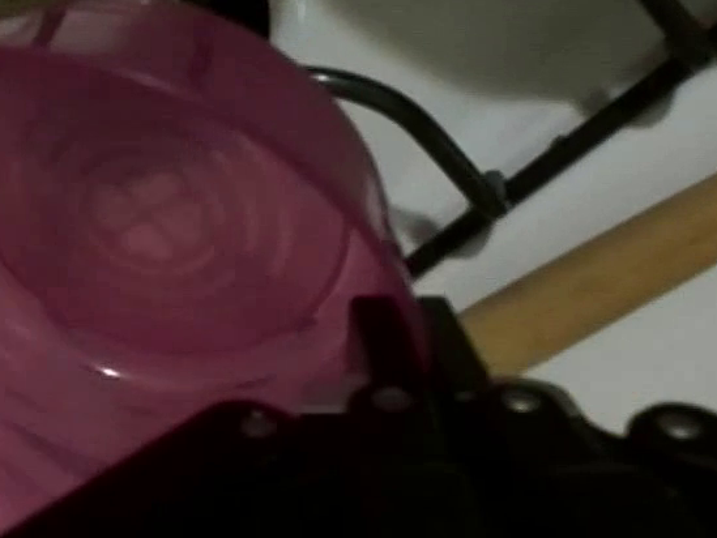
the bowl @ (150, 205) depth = 19.2 cm.
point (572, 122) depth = 27.1 cm.
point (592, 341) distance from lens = 29.4 cm.
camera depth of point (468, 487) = 10.5 cm.
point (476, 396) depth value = 13.6 cm.
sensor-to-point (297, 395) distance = 20.7 cm.
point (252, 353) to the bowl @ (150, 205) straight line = 4.1 cm.
